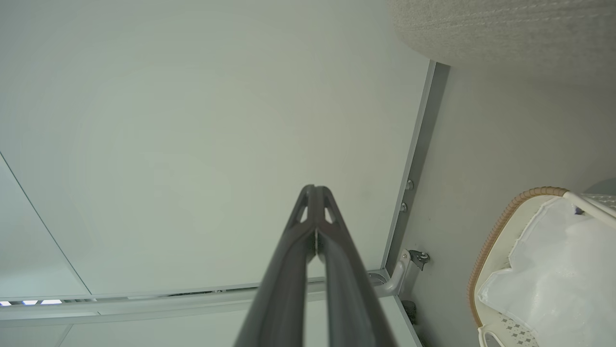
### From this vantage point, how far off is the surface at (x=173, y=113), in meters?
0.630 m

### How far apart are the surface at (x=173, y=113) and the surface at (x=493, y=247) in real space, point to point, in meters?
0.763 m

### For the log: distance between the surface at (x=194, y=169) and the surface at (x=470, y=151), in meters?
0.744 m

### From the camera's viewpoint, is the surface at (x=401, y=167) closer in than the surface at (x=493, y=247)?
no

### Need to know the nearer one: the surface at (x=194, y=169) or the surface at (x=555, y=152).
the surface at (x=555, y=152)

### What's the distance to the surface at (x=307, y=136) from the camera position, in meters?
0.700 m

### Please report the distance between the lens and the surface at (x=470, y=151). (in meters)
0.565 m

